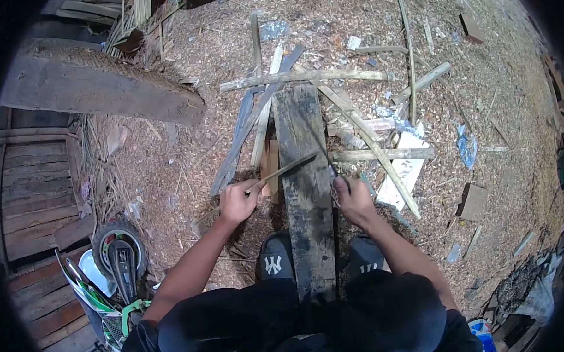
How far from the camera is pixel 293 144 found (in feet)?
1.497

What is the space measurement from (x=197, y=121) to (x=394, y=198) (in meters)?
0.608

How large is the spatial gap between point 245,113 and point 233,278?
0.583 m

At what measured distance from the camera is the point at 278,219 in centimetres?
56.8

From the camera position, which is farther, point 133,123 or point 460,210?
point 133,123

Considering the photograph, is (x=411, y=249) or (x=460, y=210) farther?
(x=460, y=210)

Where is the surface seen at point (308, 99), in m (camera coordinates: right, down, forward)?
(0.062, -0.184, 0.436)

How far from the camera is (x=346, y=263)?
1.647ft

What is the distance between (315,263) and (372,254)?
0.542 feet

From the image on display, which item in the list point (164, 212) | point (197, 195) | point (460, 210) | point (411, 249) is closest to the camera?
point (411, 249)

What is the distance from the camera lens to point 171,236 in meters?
0.724

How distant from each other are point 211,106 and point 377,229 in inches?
20.78

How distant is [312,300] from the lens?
1.621 ft

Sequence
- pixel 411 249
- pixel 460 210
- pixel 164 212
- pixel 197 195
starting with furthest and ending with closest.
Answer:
1. pixel 164 212
2. pixel 197 195
3. pixel 460 210
4. pixel 411 249

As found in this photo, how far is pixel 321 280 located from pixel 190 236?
51.0 centimetres

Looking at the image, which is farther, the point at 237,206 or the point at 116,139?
the point at 116,139

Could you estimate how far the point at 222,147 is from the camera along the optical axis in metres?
0.569

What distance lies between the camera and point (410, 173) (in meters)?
0.431

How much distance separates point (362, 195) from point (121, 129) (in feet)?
3.629

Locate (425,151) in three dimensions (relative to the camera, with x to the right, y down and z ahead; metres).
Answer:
(0.361, -0.064, 0.390)

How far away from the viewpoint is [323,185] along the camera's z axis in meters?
0.453

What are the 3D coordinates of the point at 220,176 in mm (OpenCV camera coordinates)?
(-184, 1, 567)

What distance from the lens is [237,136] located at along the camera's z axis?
0.528m
